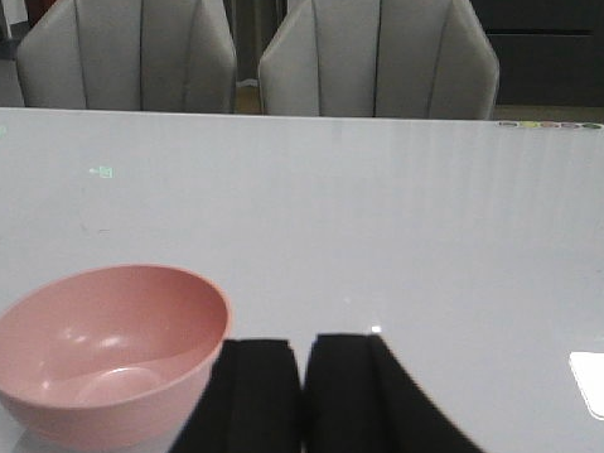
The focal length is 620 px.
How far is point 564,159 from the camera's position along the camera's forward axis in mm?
721

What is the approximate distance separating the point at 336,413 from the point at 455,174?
2.046 feet

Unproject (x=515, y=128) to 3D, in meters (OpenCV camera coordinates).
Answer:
(0.282, -0.130, 0.823)

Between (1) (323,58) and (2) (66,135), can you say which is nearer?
(2) (66,135)

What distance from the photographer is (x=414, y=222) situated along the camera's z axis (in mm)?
580

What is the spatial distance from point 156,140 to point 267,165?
0.571 feet

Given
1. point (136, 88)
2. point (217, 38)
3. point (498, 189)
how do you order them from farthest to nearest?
point (136, 88) > point (217, 38) > point (498, 189)

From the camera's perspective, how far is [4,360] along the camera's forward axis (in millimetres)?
334

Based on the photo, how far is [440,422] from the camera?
8.4 centimetres

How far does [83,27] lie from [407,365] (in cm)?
113.4

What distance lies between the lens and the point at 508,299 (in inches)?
18.40

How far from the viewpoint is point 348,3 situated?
1.210 m

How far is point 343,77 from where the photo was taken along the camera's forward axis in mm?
1227

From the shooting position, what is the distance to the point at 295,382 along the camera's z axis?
9.7 cm

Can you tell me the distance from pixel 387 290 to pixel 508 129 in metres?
0.436

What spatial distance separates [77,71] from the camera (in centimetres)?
128.5

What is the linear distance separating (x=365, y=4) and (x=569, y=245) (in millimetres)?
818

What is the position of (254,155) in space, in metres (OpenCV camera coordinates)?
(-0.058, -0.086, 0.748)

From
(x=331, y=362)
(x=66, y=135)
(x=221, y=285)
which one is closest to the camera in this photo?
(x=331, y=362)

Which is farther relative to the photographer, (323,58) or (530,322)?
(323,58)

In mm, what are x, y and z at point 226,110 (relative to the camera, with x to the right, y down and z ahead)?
(-150, -230, 1220)

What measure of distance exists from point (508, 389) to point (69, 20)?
46.75 inches

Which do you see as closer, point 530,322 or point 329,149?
point 530,322
